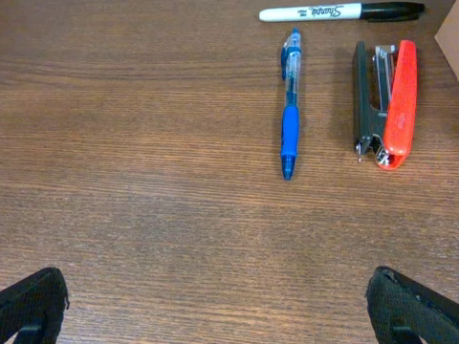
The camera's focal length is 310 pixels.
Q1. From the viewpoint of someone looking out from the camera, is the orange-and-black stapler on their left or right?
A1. right

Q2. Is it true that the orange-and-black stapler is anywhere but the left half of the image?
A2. yes

